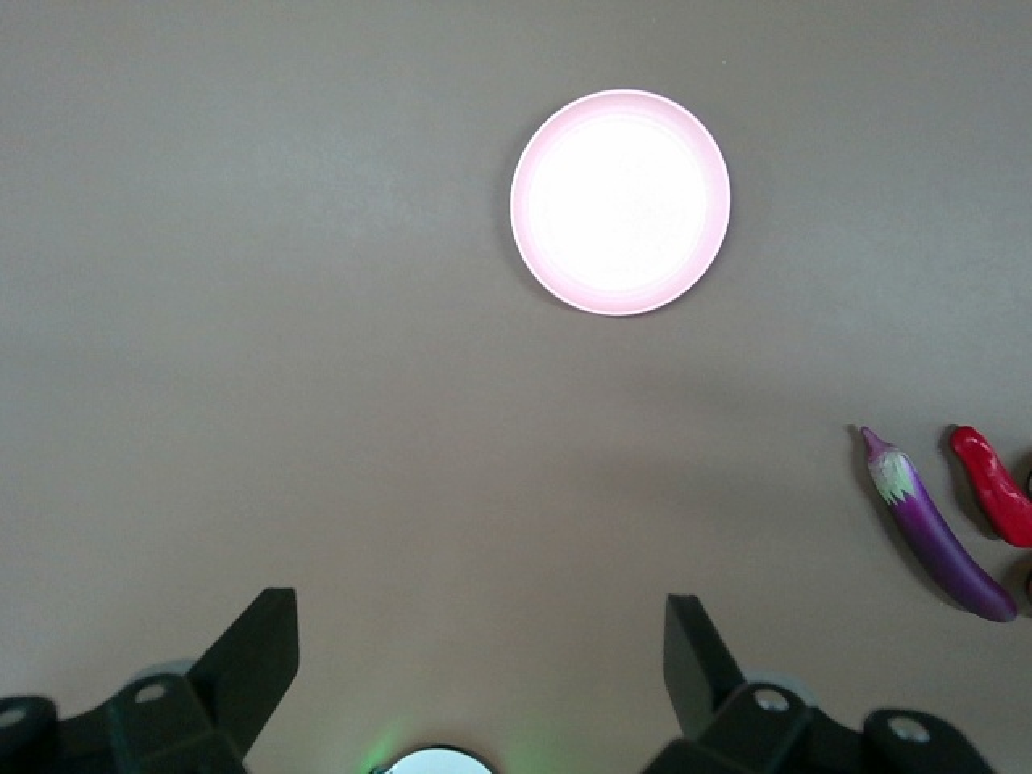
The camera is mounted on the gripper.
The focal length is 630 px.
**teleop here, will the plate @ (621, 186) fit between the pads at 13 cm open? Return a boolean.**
False

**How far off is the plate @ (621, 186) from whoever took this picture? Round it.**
Around 58 cm.

